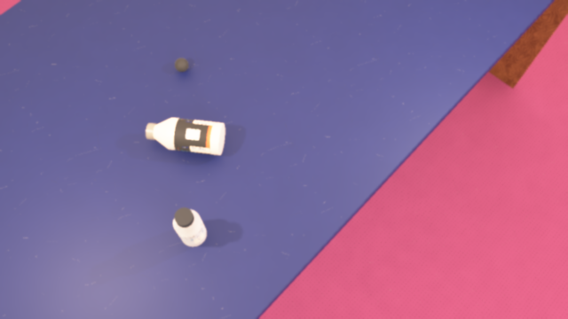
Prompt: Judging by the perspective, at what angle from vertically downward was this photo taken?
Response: about 24 deg

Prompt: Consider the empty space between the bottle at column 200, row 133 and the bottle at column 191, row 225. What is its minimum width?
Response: about 12.4 centimetres

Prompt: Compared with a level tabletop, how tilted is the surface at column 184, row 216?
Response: about 0 deg

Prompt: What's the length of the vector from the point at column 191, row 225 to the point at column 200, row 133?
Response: about 18.2 centimetres

